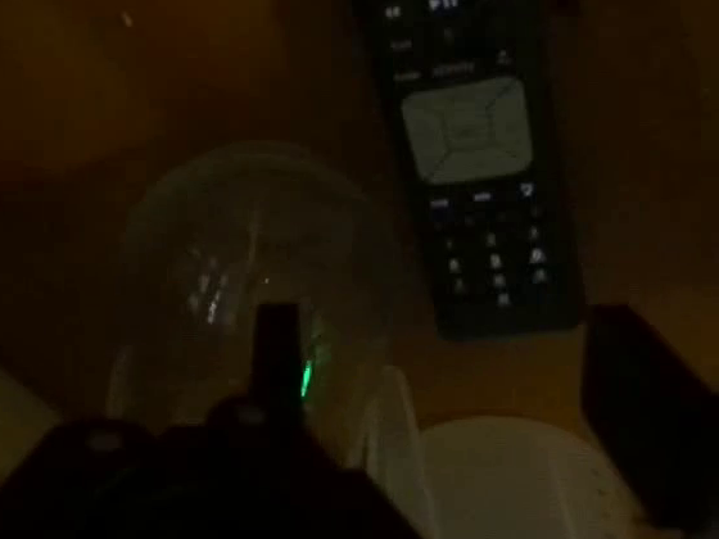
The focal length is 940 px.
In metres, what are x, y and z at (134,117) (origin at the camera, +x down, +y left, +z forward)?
(-0.051, 0.075, 0.306)

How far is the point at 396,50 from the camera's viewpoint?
25.2 centimetres

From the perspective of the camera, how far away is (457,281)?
1.042 feet

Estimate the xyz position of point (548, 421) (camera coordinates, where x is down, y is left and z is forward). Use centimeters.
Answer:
(6.5, -8.0, 41.4)

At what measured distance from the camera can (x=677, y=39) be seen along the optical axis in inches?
10.97

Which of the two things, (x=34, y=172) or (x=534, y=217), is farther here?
(x=34, y=172)

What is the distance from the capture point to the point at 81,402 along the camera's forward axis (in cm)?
42.6

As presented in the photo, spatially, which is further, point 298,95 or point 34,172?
point 34,172

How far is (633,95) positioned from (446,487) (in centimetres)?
17.8

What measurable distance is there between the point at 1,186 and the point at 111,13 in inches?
3.52

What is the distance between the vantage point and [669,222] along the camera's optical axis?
0.330 meters

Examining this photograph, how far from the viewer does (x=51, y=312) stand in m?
0.381

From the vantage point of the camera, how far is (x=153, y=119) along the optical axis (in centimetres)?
30.6

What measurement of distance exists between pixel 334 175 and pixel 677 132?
0.109m

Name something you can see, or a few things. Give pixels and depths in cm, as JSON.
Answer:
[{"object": "remote", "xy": [471, 132], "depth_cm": 27.2}]

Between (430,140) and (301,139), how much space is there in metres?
0.054

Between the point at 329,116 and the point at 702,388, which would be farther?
the point at 329,116

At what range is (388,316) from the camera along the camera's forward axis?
0.359m
